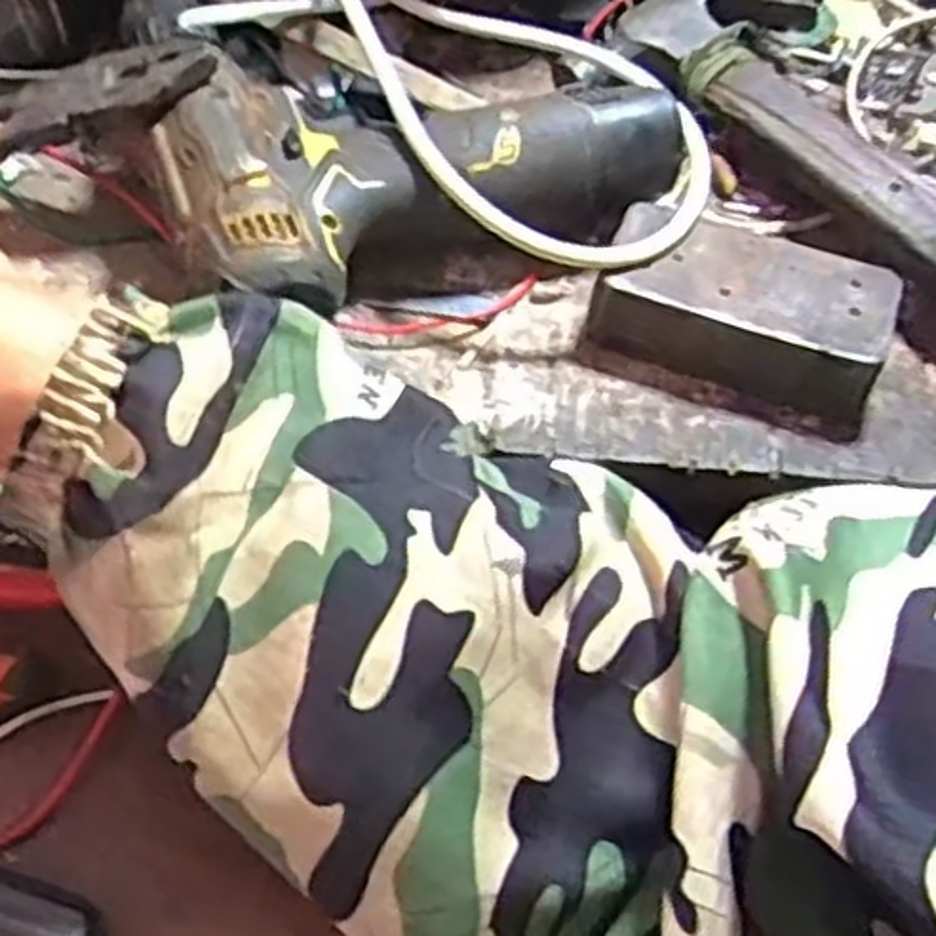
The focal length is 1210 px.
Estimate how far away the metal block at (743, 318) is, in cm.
46.4
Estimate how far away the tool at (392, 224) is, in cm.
48.2
